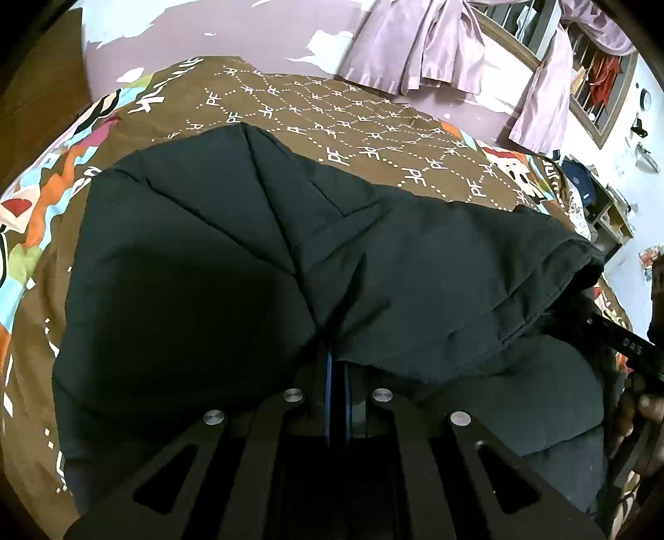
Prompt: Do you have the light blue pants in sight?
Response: no

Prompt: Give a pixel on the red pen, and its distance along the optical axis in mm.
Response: can't see any red pen

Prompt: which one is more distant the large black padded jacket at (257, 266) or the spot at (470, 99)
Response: the spot at (470, 99)

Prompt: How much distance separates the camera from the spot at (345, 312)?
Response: 114 mm

